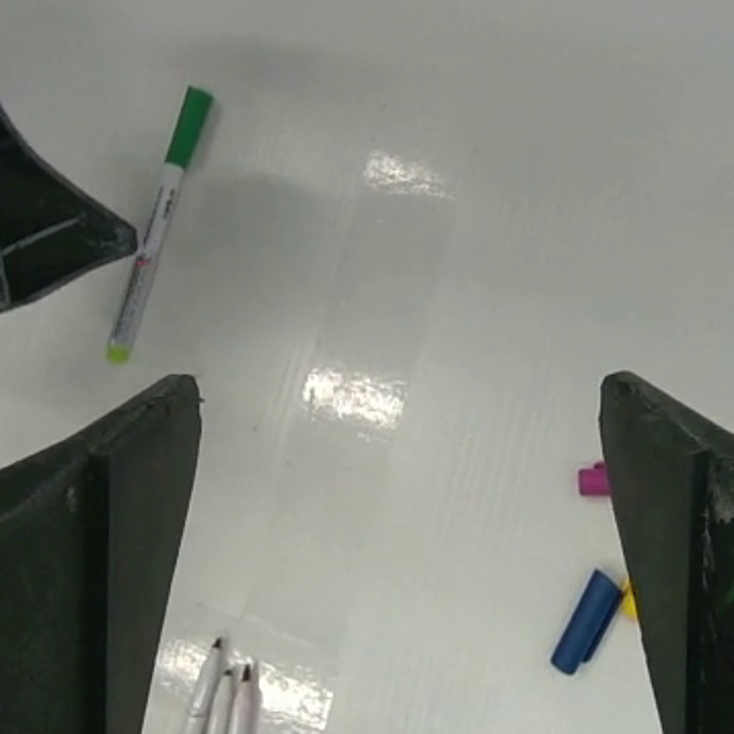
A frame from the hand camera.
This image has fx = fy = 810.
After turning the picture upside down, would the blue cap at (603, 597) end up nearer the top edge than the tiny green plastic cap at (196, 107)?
Yes
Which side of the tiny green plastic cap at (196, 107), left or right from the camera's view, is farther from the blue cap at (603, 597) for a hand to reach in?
Left
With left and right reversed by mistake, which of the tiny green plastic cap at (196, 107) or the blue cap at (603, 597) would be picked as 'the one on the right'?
The tiny green plastic cap
